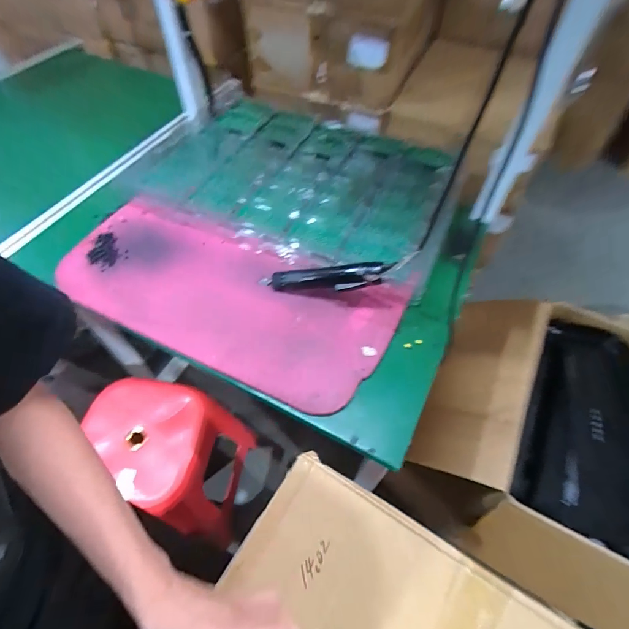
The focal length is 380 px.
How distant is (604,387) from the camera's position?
0.87 m

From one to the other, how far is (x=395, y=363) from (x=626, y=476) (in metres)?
0.60

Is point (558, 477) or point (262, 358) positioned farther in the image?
point (558, 477)

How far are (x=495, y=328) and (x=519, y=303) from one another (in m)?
0.10

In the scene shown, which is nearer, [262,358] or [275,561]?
[275,561]

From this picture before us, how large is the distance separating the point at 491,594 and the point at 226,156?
915mm

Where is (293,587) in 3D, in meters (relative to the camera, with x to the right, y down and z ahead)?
(-0.025, 0.319, 0.445)

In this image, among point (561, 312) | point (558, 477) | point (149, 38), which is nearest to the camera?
point (558, 477)

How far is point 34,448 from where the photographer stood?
0.32 meters

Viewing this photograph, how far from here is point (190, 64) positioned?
94.0 centimetres

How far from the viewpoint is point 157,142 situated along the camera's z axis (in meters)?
0.97

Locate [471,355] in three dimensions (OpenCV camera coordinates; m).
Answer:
(0.382, 0.101, 0.921)

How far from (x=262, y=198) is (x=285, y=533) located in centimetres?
59.7

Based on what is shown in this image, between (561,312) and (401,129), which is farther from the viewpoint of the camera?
(401,129)

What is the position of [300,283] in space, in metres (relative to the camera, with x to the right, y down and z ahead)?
(-0.024, -0.055, 0.669)

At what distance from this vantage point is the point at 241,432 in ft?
3.77

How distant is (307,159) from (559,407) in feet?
2.73

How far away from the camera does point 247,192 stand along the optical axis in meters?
0.79

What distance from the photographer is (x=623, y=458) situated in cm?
79.0

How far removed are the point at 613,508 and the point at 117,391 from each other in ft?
3.64

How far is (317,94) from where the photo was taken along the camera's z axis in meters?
1.31

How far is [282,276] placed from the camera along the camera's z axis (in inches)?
26.60

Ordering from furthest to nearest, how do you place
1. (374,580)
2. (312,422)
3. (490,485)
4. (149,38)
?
(149,38) > (490,485) > (312,422) > (374,580)
